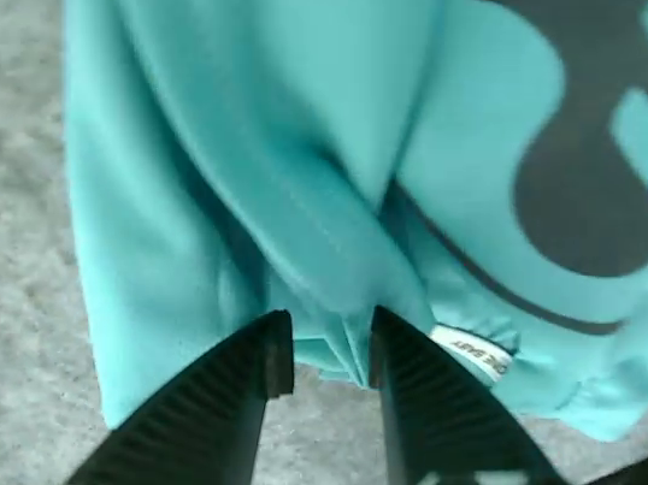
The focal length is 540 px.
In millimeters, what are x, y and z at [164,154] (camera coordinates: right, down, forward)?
(-35, -19, 118)

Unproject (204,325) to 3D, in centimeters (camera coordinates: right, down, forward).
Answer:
(-3.0, 2.1, 13.8)

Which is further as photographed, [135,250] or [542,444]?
[542,444]

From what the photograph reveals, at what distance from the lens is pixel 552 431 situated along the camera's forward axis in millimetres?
210

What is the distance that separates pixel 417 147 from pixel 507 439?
0.215ft

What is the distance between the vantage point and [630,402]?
0.588 ft

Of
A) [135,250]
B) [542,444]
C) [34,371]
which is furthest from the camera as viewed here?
[542,444]

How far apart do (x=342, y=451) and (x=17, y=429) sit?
0.114 metres

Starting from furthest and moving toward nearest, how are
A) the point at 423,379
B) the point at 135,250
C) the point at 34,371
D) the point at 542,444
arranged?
the point at 542,444
the point at 34,371
the point at 135,250
the point at 423,379

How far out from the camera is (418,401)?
0.317 ft

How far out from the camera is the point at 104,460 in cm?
8.3

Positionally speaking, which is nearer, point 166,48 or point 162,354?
point 166,48

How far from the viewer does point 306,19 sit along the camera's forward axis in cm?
10.5

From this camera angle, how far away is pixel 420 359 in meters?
0.108

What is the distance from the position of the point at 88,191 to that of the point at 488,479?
0.326ft

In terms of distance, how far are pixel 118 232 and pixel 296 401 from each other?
0.092 m

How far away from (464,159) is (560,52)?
0.095 ft

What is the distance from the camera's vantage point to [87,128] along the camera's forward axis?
117 millimetres

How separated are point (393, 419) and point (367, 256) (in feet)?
0.134

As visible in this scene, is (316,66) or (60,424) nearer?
(316,66)

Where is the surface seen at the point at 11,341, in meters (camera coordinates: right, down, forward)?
(-0.091, 0.029, 0.160)

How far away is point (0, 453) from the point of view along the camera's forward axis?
193mm

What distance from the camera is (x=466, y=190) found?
130 mm
